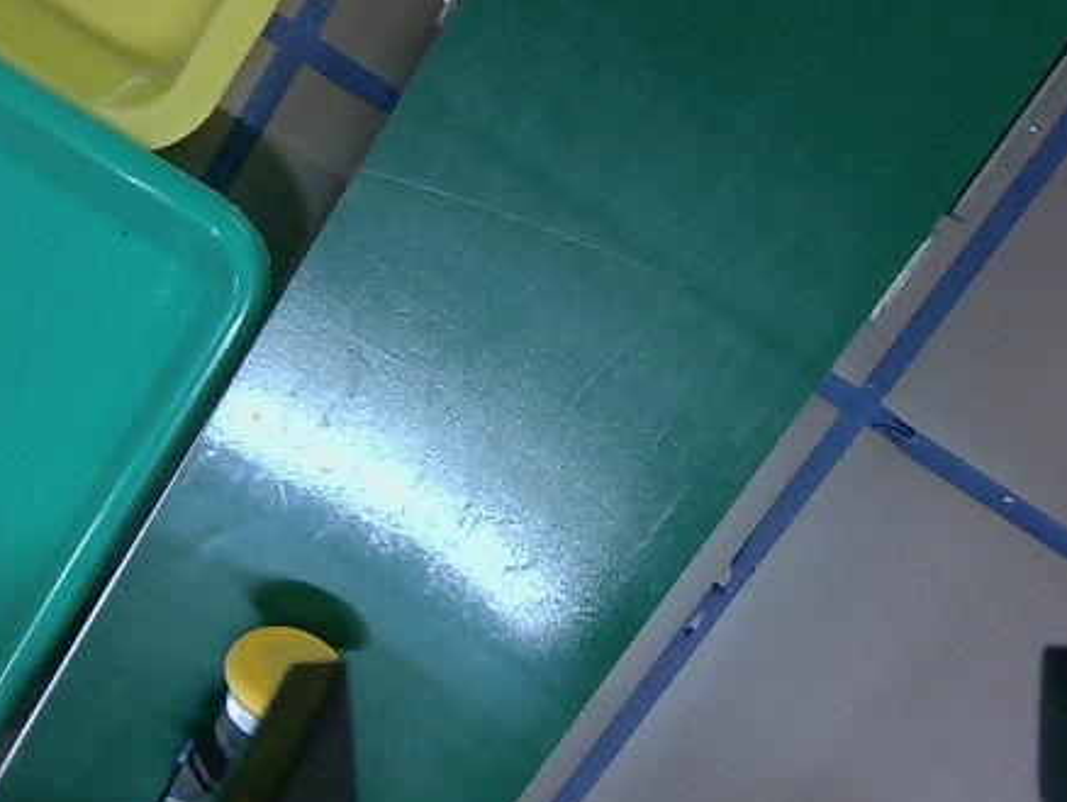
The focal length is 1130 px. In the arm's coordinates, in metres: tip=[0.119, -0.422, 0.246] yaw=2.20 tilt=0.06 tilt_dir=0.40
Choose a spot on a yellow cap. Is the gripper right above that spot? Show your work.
Yellow cap: pixel (261, 659)
Spot straight below the gripper: (653, 362)
Gap right in the picture ≈ -0.123 m
Gap up in the picture ≈ -0.092 m
Picture right, in the arm's axes = (cos(yaw), sin(yaw)) = (cos(2.20), sin(2.20)) = (-0.589, 0.808)
Picture up, in the arm's axes = (-sin(yaw), cos(yaw)) = (-0.808, -0.589)
Move = gap right × picture right + gap up × picture up = -0.123 × (-0.589, 0.808) + (-0.092) × (-0.808, -0.589) = (0.147, -0.045) m
Goal = tip + move = (0.119, -0.422) + (0.147, -0.045) = (0.266, -0.467) m
Distance to move = √(0.147² + (-0.045)²) = 0.154 m
Lined up (within 0.02 m)? 0.154 ≥ 0.02, so no
